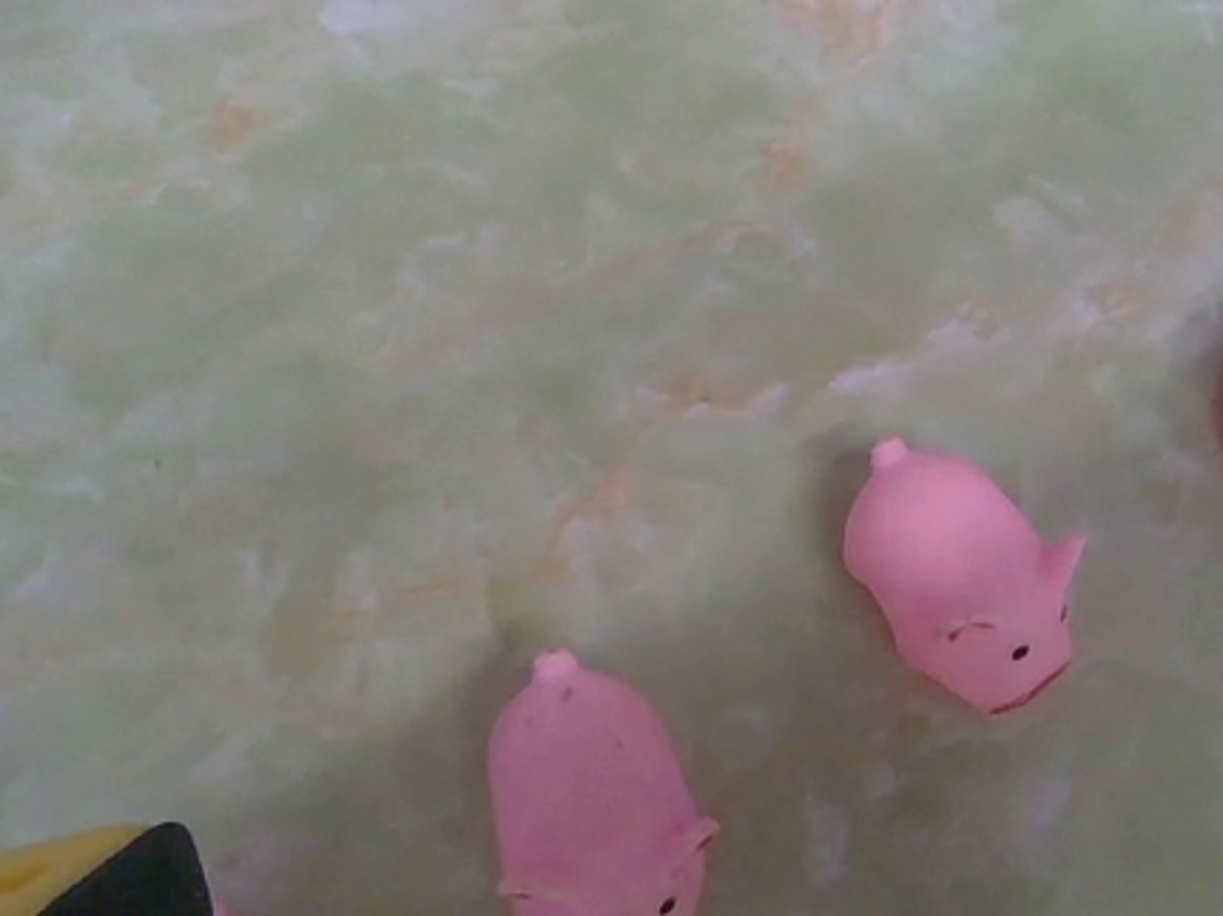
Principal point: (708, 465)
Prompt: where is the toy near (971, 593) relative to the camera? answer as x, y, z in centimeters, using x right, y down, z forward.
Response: [4.3, 2.1, 18.5]

